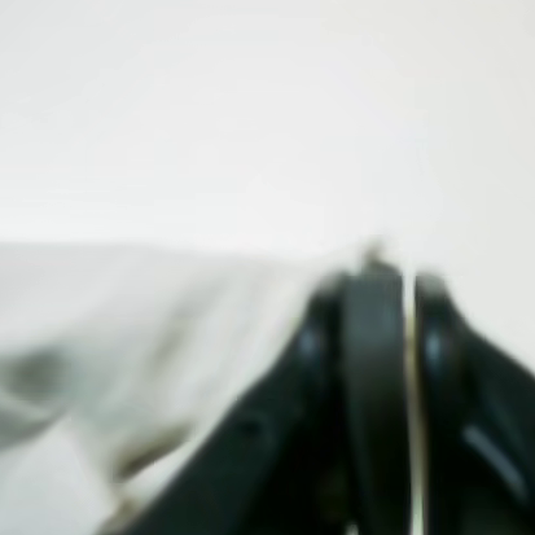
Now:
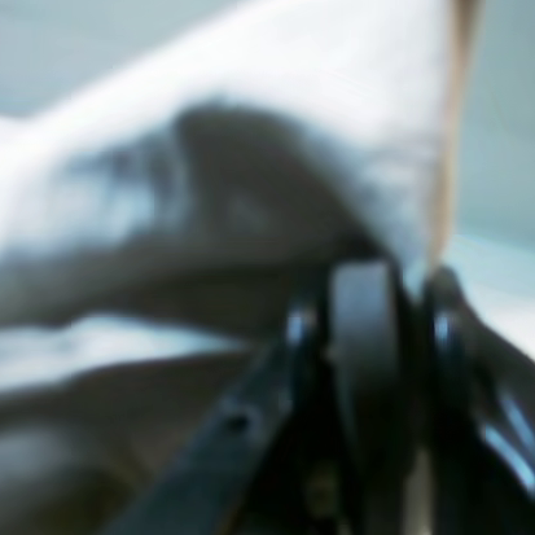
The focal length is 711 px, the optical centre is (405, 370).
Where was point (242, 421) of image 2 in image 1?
on the gripper
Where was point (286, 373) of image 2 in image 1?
on the gripper
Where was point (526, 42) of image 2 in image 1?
out of view
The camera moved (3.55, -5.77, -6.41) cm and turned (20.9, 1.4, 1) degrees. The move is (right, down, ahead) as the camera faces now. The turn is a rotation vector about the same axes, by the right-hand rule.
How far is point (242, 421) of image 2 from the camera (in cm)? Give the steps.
In image 1: it moves with the camera, so can't triangulate
Depth ≈ 8.6 cm
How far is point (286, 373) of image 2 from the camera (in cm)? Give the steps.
In image 1: it moves with the camera, so can't triangulate
Depth ≈ 9.4 cm
